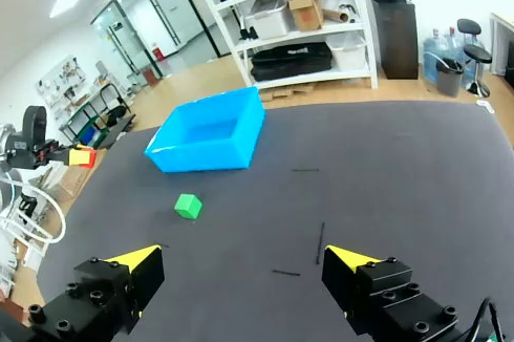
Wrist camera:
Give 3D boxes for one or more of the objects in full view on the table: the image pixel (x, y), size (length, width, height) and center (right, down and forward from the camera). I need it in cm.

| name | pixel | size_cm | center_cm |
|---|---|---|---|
| green cube | [188, 206] | [3.6, 3.3, 2.6] | [-11.3, 6.2, 36.1] |

